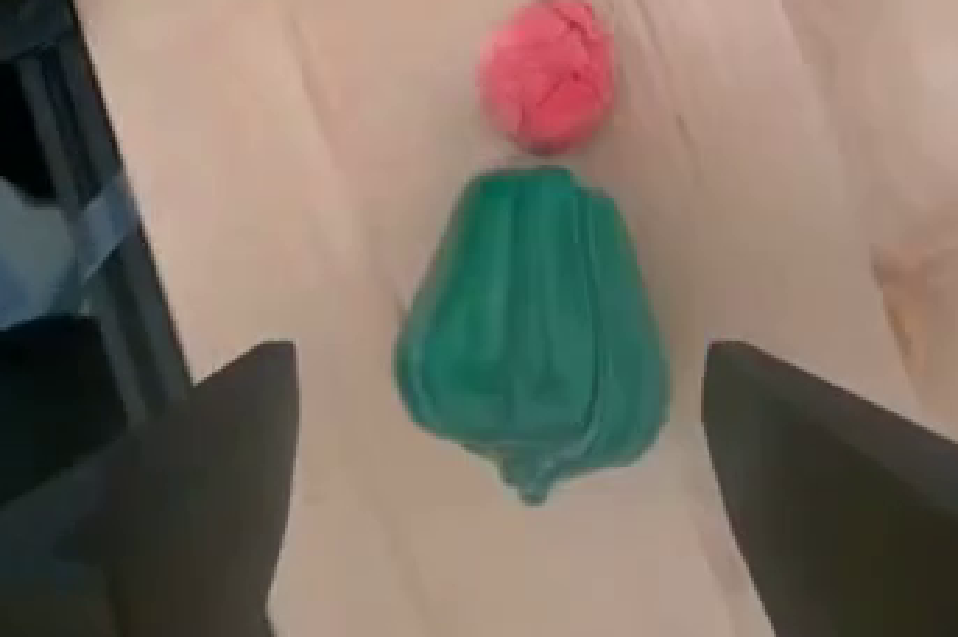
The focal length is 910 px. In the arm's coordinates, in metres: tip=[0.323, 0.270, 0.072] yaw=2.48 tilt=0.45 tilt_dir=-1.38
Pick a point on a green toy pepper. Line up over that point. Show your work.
Green toy pepper: pixel (534, 342)
Where the gripper would land: (585, 310)
Offset right in the image ≈ -0.008 m
Offset up in the image ≈ -0.005 m
Image right, in the arm's axes = (cos(yaw), sin(yaw)) = (cos(2.48), sin(2.48)) = (-0.789, 0.614)
Image up, in the arm's axes = (-sin(yaw), cos(yaw)) = (-0.614, -0.789)
Move = offset right * image right + offset up * image up = -0.008 * (-0.789, 0.614) + (-0.005) * (-0.614, -0.789) = (0.009, -0.001) m
Goal = tip + move = (0.323, 0.270) + (0.009, -0.001) = (0.332, 0.269) m
Length of the move = sqrt(0.009^2 + (-0.001)^2) = 0.009 m
Already lined up (within 0.02 m)? 0.009 < 0.02, so yes
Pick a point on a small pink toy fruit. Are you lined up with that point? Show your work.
Small pink toy fruit: pixel (546, 74)
Where the gripper would land: (585, 310)
Offset right in the image ≈ -0.012 m
Offset up in the image ≈ 0.041 m
Image right, in the arm's axes = (cos(yaw), sin(yaw)) = (cos(2.48), sin(2.48)) = (-0.789, 0.614)
Image up, in the arm's axes = (-sin(yaw), cos(yaw)) = (-0.614, -0.789)
Move = offset right * image right + offset up * image up = -0.012 * (-0.789, 0.614) + 0.041 * (-0.614, -0.789) = (-0.016, -0.040) m
Goal = tip + move = (0.323, 0.270) + (-0.016, -0.040) = (0.307, 0.230) m
Length of the move = sqrt((-0.016)^2 + (-0.040)^2) = 0.043 m
Lined up (within 0.02 m)? 0.043 >= 0.02, so no
